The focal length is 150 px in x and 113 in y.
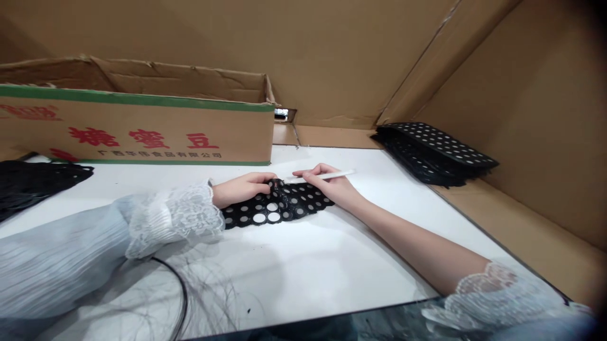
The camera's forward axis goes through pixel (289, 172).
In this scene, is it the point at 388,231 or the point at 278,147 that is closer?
the point at 388,231

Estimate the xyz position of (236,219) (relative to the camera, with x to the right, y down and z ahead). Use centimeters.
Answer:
(-8.0, 9.3, 22.5)

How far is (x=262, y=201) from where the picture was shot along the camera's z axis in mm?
258

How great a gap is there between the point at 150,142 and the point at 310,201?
30.6 cm

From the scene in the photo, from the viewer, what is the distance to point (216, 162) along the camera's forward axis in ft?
1.008

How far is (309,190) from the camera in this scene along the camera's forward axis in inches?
11.39

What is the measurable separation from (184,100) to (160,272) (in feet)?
0.913

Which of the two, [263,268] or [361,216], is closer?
[263,268]

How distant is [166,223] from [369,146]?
0.536 meters

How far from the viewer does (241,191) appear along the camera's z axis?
7.87 inches

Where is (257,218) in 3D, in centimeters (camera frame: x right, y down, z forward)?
(-5.0, 9.2, 23.3)

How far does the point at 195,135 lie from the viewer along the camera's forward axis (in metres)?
0.249

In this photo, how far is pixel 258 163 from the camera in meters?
0.329

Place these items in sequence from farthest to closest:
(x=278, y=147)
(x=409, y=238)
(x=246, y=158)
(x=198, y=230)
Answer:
(x=278, y=147) → (x=246, y=158) → (x=409, y=238) → (x=198, y=230)

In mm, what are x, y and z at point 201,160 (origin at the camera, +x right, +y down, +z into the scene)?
(-177, -35, 298)

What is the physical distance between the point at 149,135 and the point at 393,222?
0.409m

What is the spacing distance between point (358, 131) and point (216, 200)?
0.571 meters

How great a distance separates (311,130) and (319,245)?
462 millimetres

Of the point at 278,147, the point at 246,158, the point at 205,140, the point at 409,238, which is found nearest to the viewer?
the point at 409,238

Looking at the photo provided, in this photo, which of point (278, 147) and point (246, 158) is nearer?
point (246, 158)

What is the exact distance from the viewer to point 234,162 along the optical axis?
0.314 m

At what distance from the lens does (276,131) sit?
1.648ft

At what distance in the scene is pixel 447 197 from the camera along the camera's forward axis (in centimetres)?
31.8
